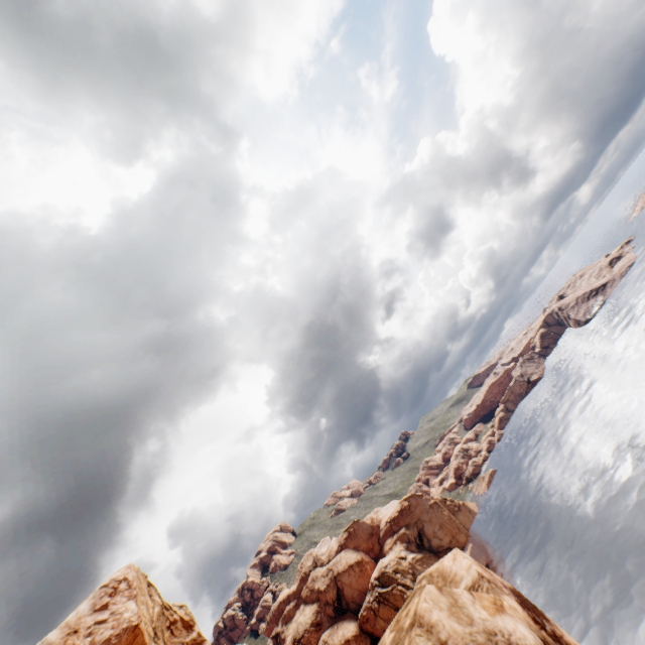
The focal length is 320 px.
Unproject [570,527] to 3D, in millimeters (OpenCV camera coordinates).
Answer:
(42271, 34897, 54875)

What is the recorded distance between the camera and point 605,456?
193 feet

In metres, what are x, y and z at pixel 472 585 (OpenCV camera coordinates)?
(1.66, 2.90, 3.57)

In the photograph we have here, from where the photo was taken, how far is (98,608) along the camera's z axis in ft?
100

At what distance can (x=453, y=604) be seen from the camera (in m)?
3.09

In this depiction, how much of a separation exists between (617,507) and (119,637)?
213 feet

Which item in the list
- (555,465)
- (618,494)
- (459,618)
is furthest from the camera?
(555,465)

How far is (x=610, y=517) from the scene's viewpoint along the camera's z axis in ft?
158

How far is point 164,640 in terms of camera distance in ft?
110

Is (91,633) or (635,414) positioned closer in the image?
(91,633)

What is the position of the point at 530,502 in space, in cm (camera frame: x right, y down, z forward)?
(4743, 4100, 7350)

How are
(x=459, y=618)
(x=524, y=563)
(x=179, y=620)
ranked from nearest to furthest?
(x=459, y=618)
(x=179, y=620)
(x=524, y=563)

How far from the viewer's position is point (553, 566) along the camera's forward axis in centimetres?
5250

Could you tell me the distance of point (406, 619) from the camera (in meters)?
3.23

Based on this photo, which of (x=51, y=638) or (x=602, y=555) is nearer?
(x=51, y=638)

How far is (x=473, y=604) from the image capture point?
3.11 metres

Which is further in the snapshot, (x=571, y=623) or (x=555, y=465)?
(x=555, y=465)

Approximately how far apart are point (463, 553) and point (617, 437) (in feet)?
256

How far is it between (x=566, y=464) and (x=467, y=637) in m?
88.9

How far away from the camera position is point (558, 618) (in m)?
44.8

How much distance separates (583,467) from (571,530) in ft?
47.4

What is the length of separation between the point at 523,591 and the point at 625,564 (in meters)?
22.0

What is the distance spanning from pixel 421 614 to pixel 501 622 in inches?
27.5
